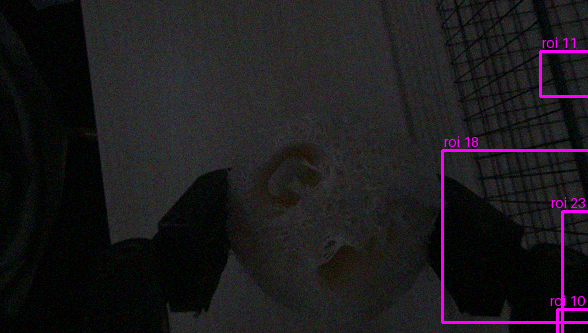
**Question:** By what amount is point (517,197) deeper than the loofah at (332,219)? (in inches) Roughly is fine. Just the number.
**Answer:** 5

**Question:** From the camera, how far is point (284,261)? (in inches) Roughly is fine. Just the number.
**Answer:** 3

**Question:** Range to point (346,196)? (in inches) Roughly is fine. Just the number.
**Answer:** 3

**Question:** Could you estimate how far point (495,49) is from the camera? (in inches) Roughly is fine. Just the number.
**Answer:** 8

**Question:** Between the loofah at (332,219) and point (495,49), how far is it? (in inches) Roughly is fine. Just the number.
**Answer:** 8

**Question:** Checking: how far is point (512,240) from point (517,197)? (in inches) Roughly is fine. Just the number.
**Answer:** 7

